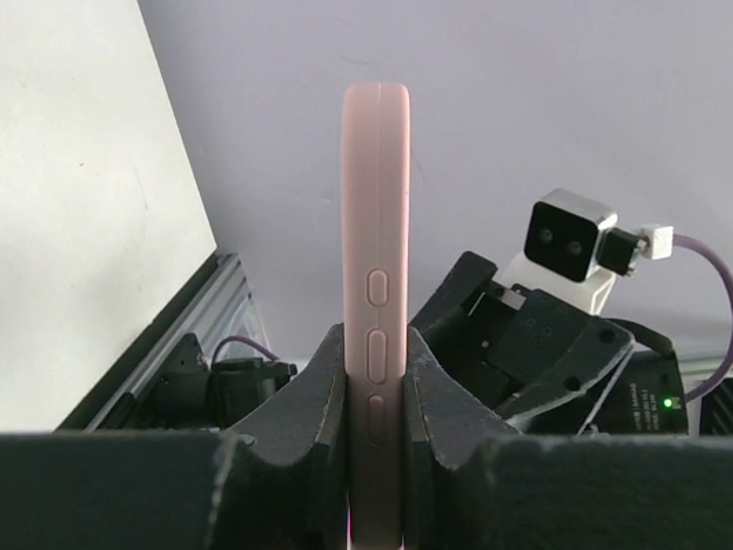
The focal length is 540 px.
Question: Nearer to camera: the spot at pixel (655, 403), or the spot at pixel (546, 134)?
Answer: The spot at pixel (655, 403)

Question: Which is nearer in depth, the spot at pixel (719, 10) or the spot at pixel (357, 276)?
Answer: The spot at pixel (357, 276)

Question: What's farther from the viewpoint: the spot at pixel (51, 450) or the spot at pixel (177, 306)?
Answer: The spot at pixel (177, 306)

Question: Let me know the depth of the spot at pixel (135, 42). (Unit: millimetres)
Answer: 648 millimeters

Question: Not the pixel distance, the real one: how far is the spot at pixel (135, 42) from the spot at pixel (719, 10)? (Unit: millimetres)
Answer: 707 millimeters

